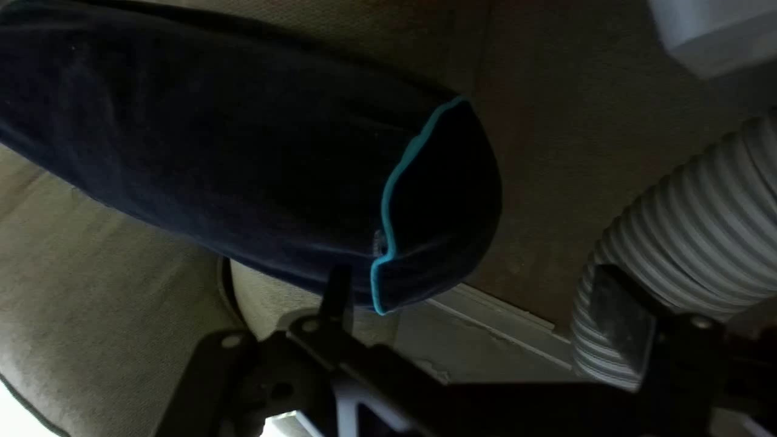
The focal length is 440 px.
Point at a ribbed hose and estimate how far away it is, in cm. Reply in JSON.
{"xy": [692, 237], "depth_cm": 35.2}
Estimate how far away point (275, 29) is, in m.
0.329
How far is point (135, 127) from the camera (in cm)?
27.9
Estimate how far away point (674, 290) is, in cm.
37.4
